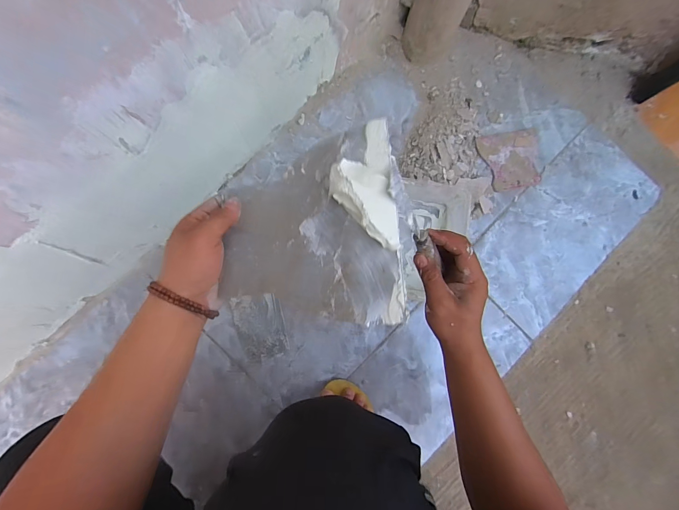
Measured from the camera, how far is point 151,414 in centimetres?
28.0

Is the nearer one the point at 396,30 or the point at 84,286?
the point at 84,286

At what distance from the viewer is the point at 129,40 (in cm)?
28.7

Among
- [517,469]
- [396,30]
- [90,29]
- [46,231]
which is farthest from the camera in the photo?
[396,30]

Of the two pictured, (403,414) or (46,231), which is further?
(403,414)

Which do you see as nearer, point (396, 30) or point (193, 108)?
point (193, 108)

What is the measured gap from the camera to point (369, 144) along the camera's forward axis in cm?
31.5

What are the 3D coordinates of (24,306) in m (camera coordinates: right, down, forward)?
(-0.423, 0.070, 0.447)

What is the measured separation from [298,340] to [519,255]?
44.0 cm

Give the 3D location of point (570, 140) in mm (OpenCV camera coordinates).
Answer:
(456, -224, 642)

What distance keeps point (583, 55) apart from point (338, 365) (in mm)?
758

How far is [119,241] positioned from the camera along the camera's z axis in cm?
49.6

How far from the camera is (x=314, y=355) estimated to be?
1.886ft

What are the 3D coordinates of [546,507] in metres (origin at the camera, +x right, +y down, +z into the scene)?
(0.211, 0.257, 0.327)

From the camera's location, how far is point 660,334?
0.640 meters

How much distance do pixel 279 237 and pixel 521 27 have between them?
63.2 centimetres

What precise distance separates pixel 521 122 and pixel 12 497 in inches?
32.65

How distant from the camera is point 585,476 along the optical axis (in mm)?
624

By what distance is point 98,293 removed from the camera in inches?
21.62

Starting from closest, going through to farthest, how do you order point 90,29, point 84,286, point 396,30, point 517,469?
point 90,29, point 517,469, point 84,286, point 396,30

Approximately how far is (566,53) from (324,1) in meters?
0.515

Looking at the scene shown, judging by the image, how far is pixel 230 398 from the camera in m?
0.560

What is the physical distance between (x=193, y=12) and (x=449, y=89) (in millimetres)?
480
